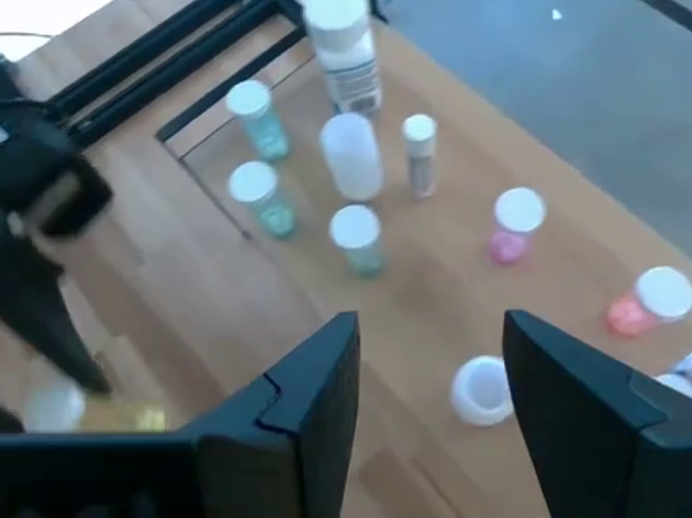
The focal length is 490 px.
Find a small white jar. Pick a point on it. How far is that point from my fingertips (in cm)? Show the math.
Where the fingertips would meet: at (440, 329), depth ~ 10.9 cm
Small white jar: at (479, 390), depth ~ 23.6 cm
Forward = object depth - fingertip depth = 23.6 - 10.9 = 12.7 cm
Right of the fingertips ~ 3.1 cm
Down from the fingertips ~ 5.1 cm
Distance = sqrt(forward**2 + right**2 + down**2) = sqrt(12.7**2 + 3.1**2 + 5.1**2) = 14.0 cm
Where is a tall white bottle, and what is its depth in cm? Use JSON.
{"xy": [339, 44], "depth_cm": 30.9}
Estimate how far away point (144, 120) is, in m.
0.575
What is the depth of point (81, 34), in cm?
62.9
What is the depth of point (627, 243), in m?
0.322
